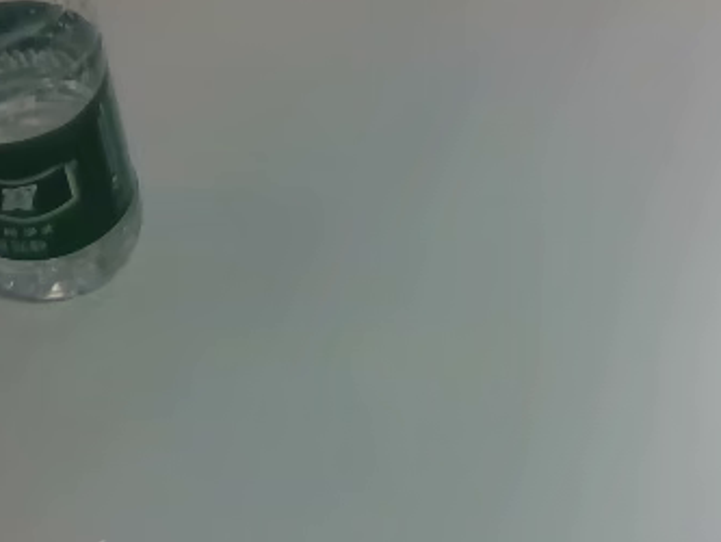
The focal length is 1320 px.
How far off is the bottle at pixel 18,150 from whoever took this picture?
36.8cm.
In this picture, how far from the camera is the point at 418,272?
43.9cm.
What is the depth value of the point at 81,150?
38.1cm.
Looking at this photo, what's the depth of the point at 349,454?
39.2cm.
